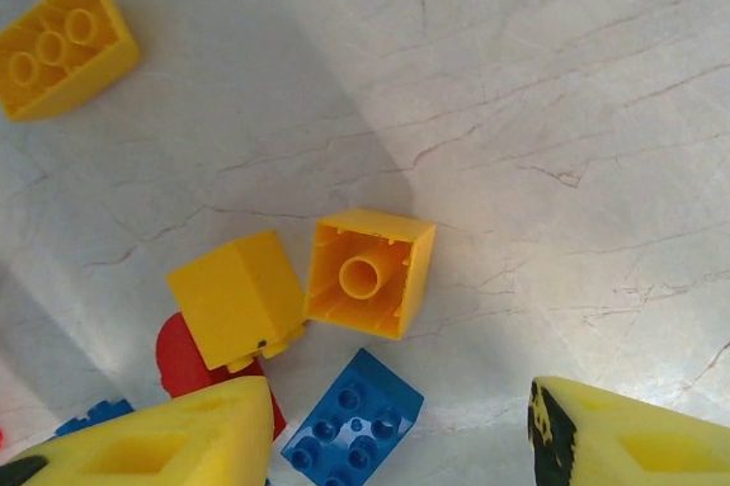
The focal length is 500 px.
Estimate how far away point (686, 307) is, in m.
0.17
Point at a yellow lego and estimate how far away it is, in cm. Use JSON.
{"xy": [71, 47], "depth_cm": 19.2}
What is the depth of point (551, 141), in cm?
17.3
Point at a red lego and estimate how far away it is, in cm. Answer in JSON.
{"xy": [184, 372], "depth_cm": 18.2}
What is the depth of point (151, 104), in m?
0.21
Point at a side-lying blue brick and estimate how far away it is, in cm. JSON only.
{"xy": [367, 410], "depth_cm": 18.0}
